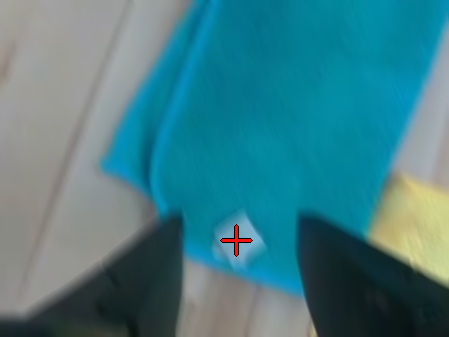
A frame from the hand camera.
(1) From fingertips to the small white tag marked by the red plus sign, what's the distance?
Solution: 12.8 cm.
